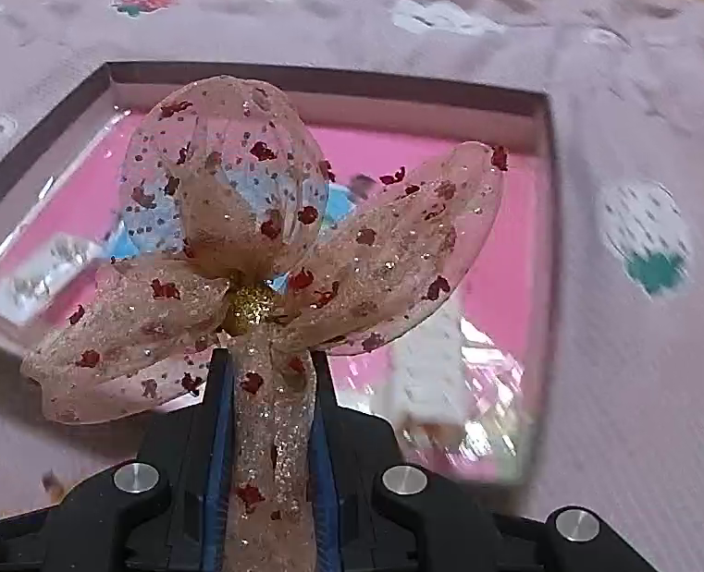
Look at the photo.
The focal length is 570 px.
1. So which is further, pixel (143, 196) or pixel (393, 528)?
Pixel (143, 196)
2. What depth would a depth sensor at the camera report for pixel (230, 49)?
411 millimetres
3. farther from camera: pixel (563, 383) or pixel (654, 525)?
Pixel (563, 383)
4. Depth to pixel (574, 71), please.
373 millimetres
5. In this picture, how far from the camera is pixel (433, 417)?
179 millimetres
